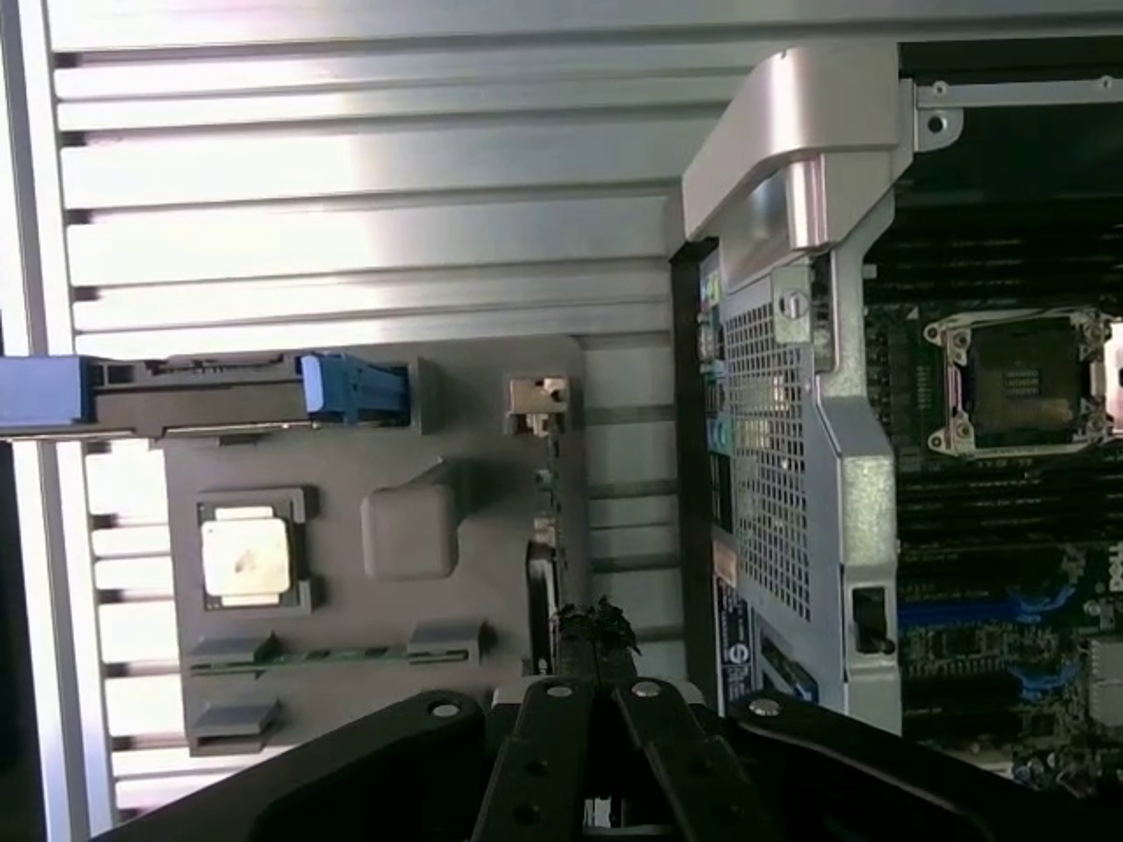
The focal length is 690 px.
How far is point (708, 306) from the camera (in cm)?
33.6
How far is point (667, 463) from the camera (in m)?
0.37
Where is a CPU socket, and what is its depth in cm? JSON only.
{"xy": [1030, 376], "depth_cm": 35.2}
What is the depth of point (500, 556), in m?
0.36
